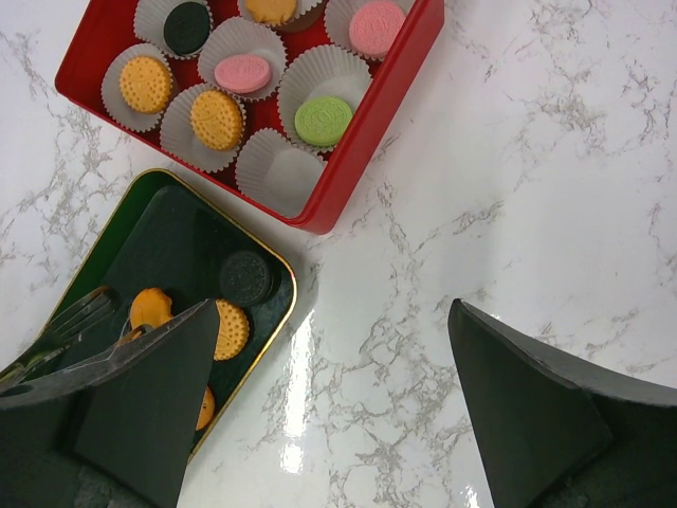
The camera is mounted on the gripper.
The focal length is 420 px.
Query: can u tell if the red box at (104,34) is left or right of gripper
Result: left
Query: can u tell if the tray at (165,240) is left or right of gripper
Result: left
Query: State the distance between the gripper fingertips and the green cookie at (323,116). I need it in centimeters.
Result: 20.5 centimeters
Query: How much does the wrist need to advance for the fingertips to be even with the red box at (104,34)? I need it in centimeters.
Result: 28.2 centimeters
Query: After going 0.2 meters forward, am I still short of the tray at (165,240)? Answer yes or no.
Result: no
